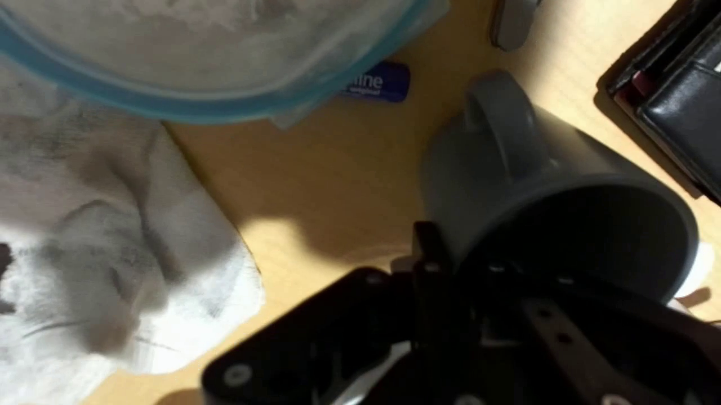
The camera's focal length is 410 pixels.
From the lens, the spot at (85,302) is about 19.8 cm away.
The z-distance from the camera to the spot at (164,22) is 11.6 cm.
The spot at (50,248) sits 19.1 cm from the camera.
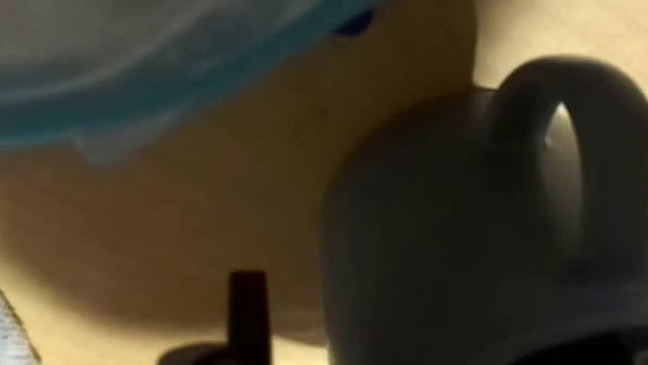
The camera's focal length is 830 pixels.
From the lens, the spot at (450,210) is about 17.0 cm away.
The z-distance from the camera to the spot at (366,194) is 19.6 cm.
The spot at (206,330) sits 24.7 cm from the camera.
